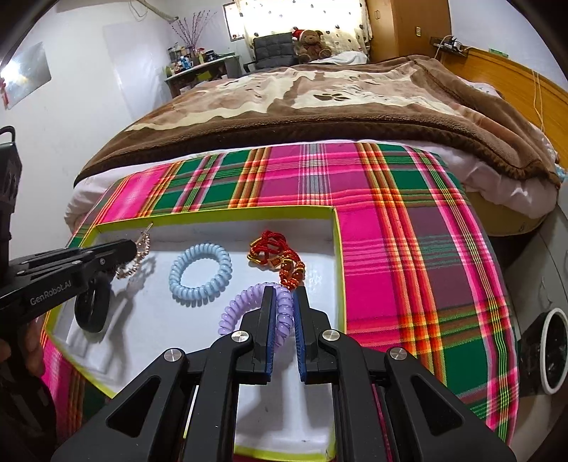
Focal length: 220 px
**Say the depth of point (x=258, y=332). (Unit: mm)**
79 millimeters

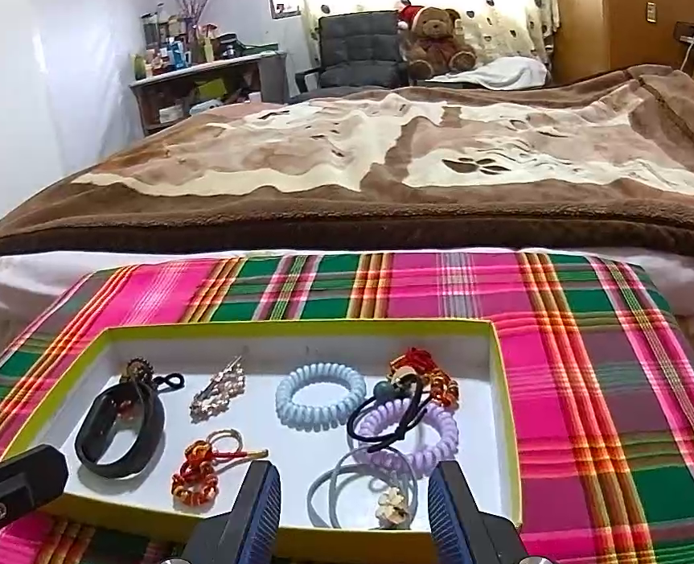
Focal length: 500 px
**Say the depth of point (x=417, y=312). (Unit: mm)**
367 millimeters

